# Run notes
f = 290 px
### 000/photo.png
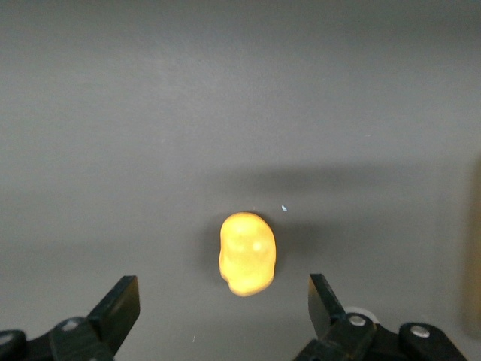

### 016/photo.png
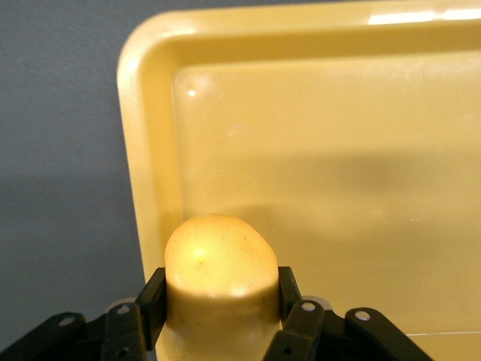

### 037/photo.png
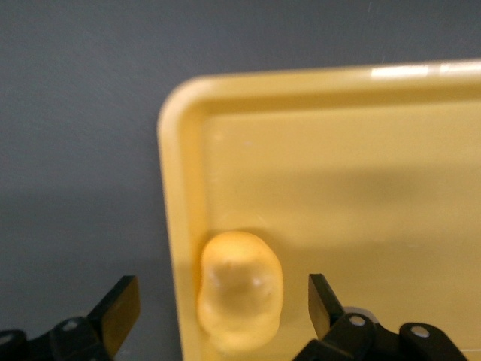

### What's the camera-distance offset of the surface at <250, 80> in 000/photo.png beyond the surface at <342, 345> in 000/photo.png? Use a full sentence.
The depth of the surface at <250, 80> in 000/photo.png minus the depth of the surface at <342, 345> in 000/photo.png comes out to 0.233 meters.

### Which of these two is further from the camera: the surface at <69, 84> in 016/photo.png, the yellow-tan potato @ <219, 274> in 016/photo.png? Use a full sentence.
Measured from the camera, the farther of the surface at <69, 84> in 016/photo.png and the yellow-tan potato @ <219, 274> in 016/photo.png is the surface at <69, 84> in 016/photo.png.

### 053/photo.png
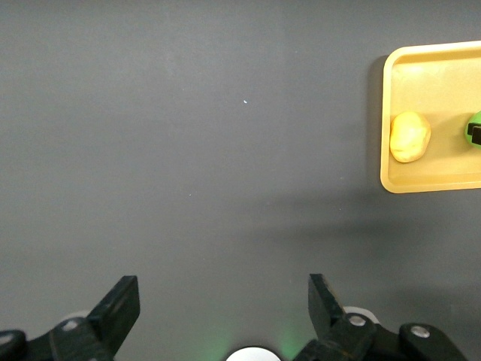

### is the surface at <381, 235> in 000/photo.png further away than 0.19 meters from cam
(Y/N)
Y

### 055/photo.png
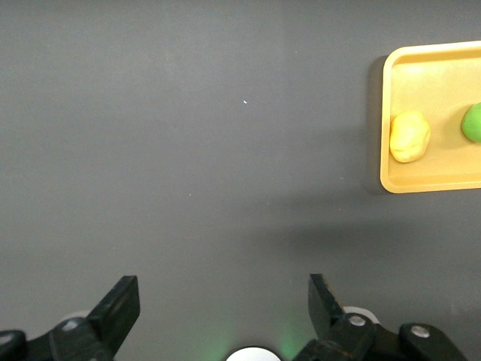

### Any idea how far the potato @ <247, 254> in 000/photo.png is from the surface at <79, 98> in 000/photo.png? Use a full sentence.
The Euclidean distance from the potato @ <247, 254> in 000/photo.png to the surface at <79, 98> in 000/photo.png measures 0.254 meters.

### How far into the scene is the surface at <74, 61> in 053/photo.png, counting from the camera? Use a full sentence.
The distance from the camera to the surface at <74, 61> in 053/photo.png is 0.544 meters.

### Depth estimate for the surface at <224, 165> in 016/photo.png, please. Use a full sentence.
From the lens, the surface at <224, 165> in 016/photo.png is about 0.204 meters away.

